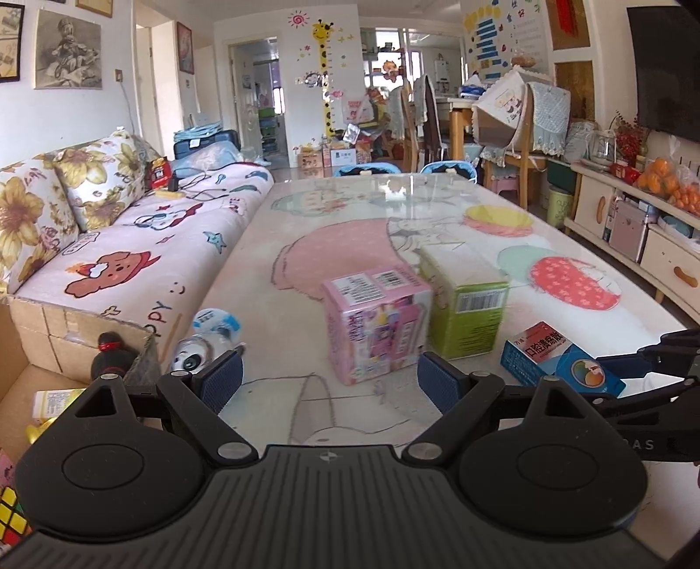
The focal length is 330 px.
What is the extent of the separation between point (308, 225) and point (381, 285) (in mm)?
342

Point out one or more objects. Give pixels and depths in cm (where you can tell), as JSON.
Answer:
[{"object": "sofa", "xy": [131, 244], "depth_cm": 81.3}, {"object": "open cardboard carton", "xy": [52, 324]}, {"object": "panda toy", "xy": [201, 350], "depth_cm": 19.7}, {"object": "black doll", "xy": [109, 355], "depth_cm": 19.6}, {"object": "pink box", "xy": [376, 324], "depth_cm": 20.0}]

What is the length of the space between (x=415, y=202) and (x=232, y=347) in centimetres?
49.3

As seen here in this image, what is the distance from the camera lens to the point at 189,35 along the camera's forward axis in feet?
7.253

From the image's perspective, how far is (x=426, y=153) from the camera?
2.156 m

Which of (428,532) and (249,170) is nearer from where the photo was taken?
(428,532)

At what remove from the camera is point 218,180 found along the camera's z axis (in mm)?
1406

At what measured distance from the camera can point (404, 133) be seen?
89.34 inches

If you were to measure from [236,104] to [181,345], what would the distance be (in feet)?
13.449

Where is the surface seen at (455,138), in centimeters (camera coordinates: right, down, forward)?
(74.3, -83.9, 174.8)

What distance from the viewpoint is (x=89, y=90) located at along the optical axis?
1062 mm

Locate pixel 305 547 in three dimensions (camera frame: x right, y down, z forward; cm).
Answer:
(-0.4, 4.1, 3.6)

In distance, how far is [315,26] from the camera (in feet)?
9.901

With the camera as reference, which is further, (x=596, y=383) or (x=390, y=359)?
(x=390, y=359)

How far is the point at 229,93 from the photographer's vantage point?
130.79 inches

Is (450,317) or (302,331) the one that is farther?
(302,331)

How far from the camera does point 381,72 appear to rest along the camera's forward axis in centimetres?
394.0

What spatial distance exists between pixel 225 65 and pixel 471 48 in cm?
275.4
